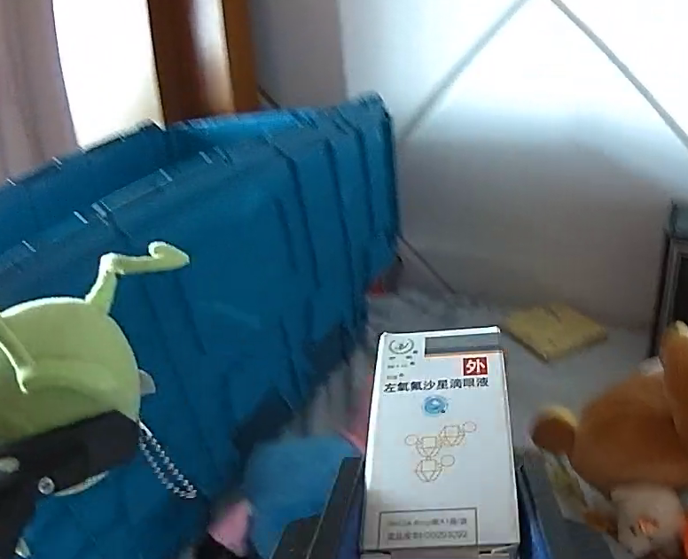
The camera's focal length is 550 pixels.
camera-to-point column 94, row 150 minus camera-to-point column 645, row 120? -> around 14.6 centimeters
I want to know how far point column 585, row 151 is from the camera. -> around 61.6 centimeters
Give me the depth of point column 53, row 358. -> around 14.4 centimeters
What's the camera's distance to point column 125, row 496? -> around 32.3 centimeters
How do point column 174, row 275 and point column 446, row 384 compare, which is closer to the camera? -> point column 446, row 384
